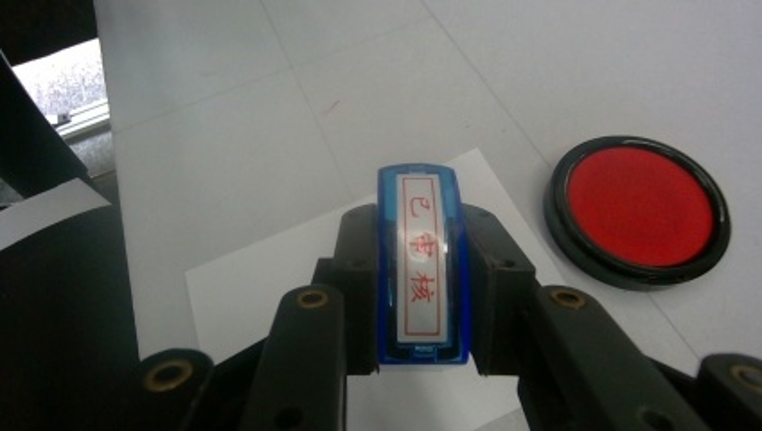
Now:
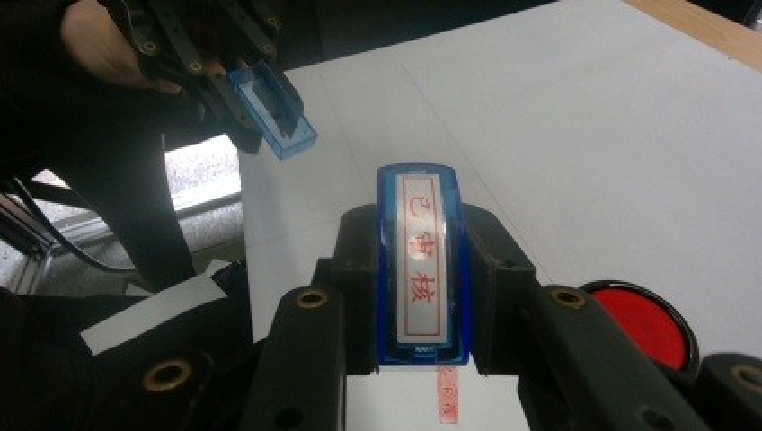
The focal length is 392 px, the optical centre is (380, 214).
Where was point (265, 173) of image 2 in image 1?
[134, 29]
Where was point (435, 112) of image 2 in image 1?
out of view
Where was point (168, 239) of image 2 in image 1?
[38, 143]
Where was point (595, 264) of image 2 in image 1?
[591, 121]
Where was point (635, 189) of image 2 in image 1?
[640, 22]
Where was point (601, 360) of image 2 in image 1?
on the gripper
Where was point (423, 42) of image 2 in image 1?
out of view
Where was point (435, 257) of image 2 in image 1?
moved
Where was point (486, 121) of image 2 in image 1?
out of view
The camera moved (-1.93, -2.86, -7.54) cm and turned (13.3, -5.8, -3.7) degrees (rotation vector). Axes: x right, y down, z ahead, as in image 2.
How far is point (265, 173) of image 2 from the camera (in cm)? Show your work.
Match in image 1: (134, 29)
Lens distortion: small
Without the rotation = (134, 29) rotated by (-13.3, 5.8, 3.7) degrees = (210, 125)
Parallax in x = 210 - 265 = -55 px
Pixels from centre = 210 - 380 = -170 px
Depth = (focal length * move right - pixels from centre * move ahead) / parallax = (392 * (-1.93) - (-170) * (-7.54)) / (-55) = (-756.56 - 1281.8) / (-55) = -2038.36 / (-55) = 37.1 cm
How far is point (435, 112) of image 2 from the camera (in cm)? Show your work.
Match in image 1: out of view, so can't triangulate
Depth by eye ≈ 39.2 cm
